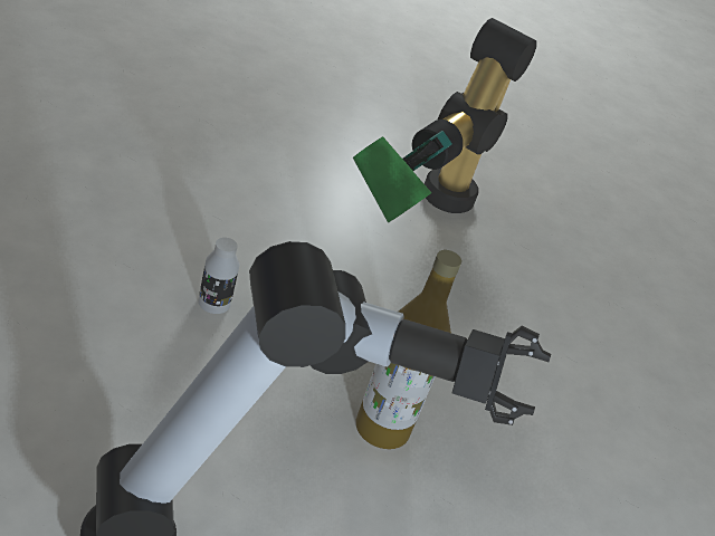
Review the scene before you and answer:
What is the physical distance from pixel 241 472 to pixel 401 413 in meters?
0.212

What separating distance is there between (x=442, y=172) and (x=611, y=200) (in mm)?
386

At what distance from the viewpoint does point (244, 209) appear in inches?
64.43

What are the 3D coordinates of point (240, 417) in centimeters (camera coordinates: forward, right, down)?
(97.4, -11.2, 14.3)

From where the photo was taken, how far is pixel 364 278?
5.177ft

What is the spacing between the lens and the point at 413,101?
2041mm

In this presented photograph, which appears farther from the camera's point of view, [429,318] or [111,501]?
[429,318]

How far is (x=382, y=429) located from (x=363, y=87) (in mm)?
929

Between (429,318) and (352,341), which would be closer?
(352,341)

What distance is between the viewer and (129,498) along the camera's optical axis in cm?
102.0

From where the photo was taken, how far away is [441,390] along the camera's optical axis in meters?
1.432

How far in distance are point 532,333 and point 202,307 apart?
1.837 feet

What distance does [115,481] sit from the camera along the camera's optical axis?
1.039 metres

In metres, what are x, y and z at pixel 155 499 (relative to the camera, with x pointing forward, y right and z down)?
(1.025, -0.204, 0.234)

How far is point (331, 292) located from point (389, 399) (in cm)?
40.6

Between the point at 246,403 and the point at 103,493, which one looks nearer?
the point at 246,403

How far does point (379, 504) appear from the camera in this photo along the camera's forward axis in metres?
1.253

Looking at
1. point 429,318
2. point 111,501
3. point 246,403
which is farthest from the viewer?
point 429,318

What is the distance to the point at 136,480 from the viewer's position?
3.338 ft

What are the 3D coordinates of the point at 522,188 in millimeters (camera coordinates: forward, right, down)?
(1892, 310, -150)

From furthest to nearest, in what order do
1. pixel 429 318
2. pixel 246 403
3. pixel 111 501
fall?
1. pixel 429 318
2. pixel 111 501
3. pixel 246 403

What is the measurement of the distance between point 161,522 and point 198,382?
171 millimetres

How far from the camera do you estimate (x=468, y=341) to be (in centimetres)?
105.7
